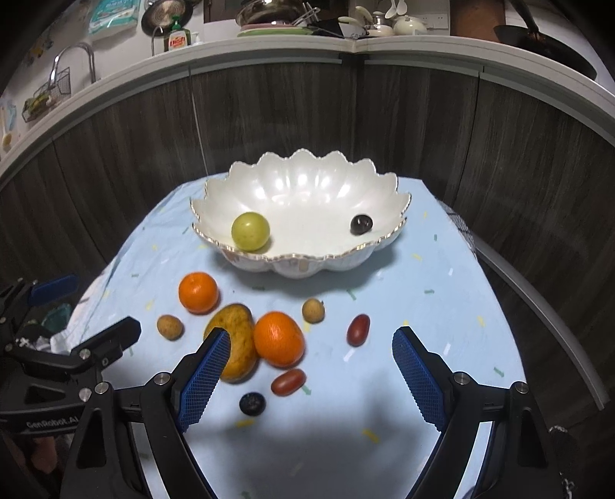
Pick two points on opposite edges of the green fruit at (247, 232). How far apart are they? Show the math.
True size: about 4.6 cm
Edge pixels: (230, 232), (270, 232)
Size in pixels = 270 - 230 = 40 px
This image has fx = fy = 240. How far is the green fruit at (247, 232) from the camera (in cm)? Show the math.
Depth = focal length * true size / size in pixels = 240 * 4.6 / 40 = 27.6 cm
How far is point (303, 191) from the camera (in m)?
0.393
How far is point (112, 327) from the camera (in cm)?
9.4
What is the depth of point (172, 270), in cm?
27.9
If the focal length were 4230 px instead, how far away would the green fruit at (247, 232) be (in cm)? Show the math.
Depth = focal length * true size / size in pixels = 4230 * 4.6 / 40 = 486.4 cm
